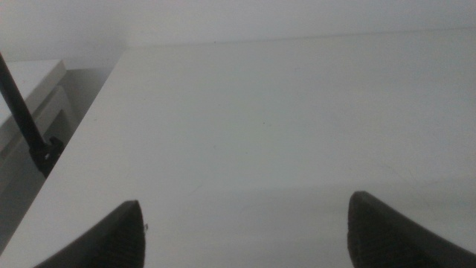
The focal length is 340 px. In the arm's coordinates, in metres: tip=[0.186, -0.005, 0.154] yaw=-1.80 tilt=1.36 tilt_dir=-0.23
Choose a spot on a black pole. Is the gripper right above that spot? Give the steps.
Black pole: at (45, 152)
Going straight down, the gripper lands: below the image
Error right in the image ≈ -0.271 m
Error up in the image ≈ 0.293 m
Image right, in the arm's axes = (cos(yaw), sin(yaw)) = (cos(-1.80), sin(-1.80)) = (-0.227, -0.974)
Image up, in the arm's axes = (-sin(yaw), cos(yaw)) = (0.974, -0.227)
Move = error right * image right + error up * image up = -0.271 * (-0.227, -0.974) + 0.293 * (0.974, -0.227) = (0.347, 0.197) m
Target = tip + move = (0.186, -0.005) + (0.347, 0.197) = (0.533, 0.192) m
Distance to move = sqrt(0.347^2 + 0.197^2) = 0.399 m
Lined up (within 0.02 m)? 0.399 >= 0.02, so no
